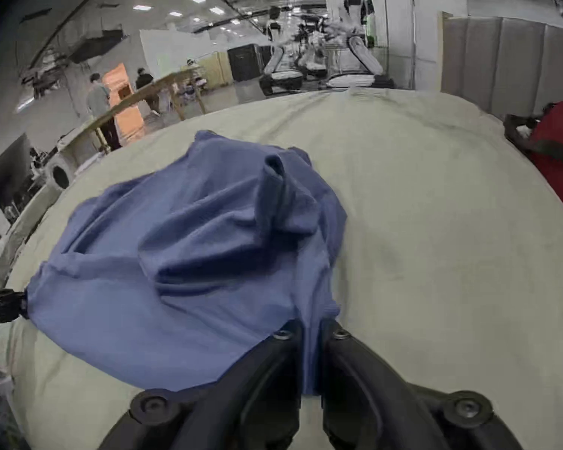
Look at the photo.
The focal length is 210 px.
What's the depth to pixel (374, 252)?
It's roughly 16.1 centimeters from the lens.
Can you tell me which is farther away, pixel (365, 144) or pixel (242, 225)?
That's pixel (365, 144).
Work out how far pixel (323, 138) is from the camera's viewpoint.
33.9 centimeters from the camera.
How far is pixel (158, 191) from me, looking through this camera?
Depth: 27.1 centimeters.
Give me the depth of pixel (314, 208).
Somewhere near 15.4 centimeters.
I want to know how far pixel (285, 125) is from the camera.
Approximately 42.7 centimeters.
